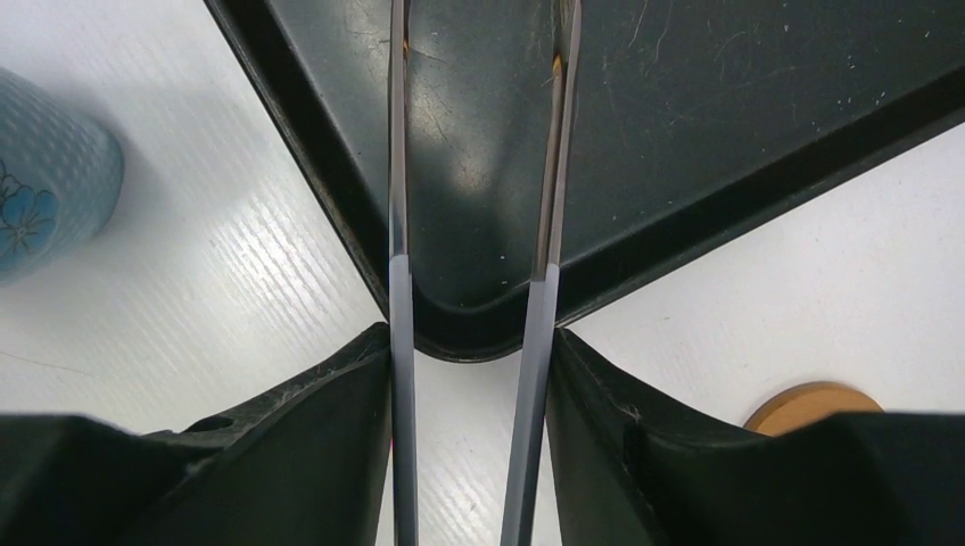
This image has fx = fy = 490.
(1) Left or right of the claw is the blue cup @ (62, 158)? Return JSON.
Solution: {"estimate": "left"}
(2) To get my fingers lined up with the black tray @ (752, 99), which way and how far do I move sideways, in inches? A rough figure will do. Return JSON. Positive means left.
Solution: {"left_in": -5}
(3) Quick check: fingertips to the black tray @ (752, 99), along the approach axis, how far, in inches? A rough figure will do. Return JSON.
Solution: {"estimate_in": 4}
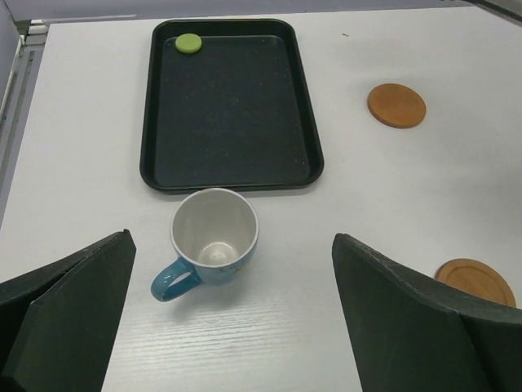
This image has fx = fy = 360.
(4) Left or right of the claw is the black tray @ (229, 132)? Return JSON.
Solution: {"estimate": "left"}
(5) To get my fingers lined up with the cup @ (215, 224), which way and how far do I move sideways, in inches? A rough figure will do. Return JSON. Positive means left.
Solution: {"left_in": 1}
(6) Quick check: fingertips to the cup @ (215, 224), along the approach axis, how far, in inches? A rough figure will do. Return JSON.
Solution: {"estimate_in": 6}
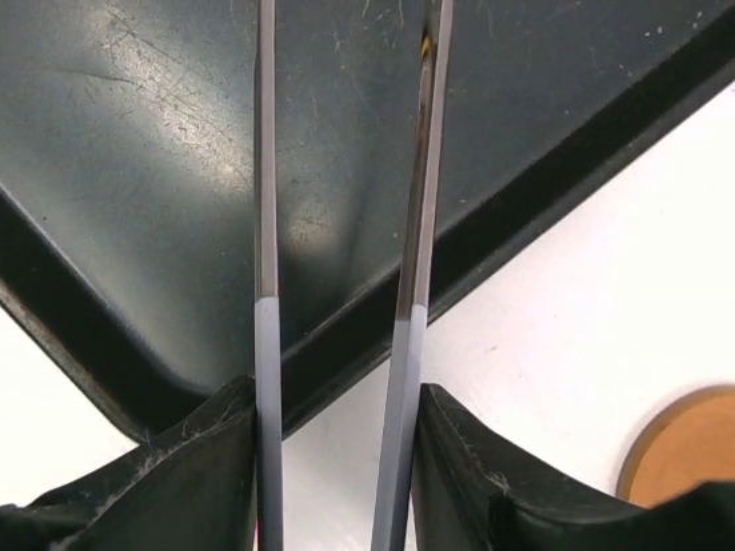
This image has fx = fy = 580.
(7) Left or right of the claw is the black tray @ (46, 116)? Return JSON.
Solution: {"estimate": "left"}
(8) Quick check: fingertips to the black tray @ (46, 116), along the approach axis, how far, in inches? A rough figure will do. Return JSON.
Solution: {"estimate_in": 3}
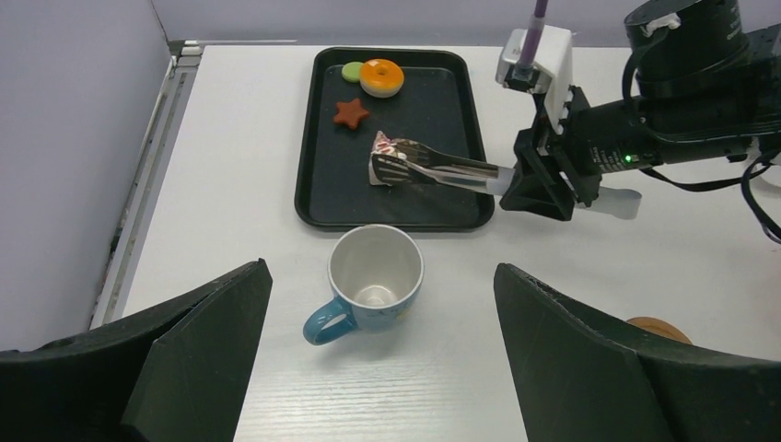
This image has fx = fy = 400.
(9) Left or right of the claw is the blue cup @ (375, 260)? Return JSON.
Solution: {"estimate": "left"}
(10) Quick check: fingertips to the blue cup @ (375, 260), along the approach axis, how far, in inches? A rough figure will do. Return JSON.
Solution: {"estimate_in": 6}
